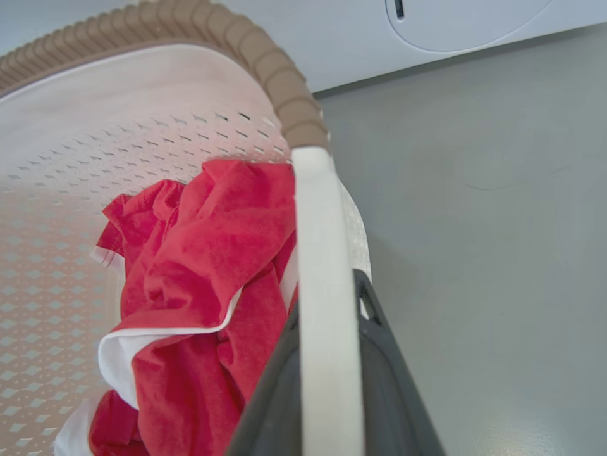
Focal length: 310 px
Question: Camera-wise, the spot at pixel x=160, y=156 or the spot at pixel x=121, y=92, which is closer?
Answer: The spot at pixel x=121, y=92

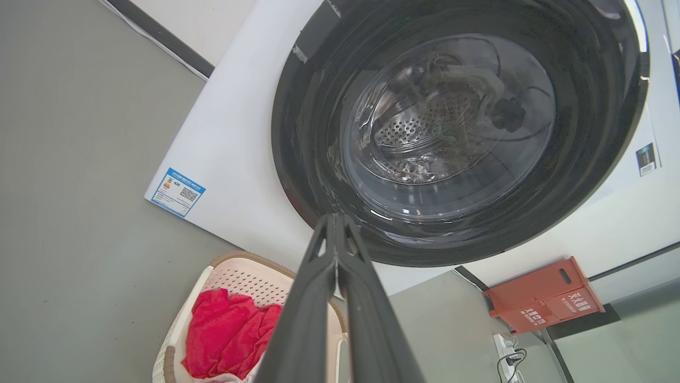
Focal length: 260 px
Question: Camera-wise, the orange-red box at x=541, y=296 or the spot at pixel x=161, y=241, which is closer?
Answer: The spot at pixel x=161, y=241

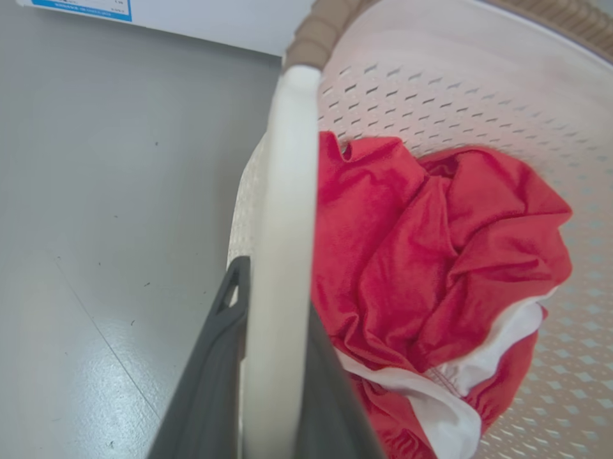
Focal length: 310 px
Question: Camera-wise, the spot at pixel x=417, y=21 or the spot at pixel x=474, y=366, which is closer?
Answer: The spot at pixel x=417, y=21

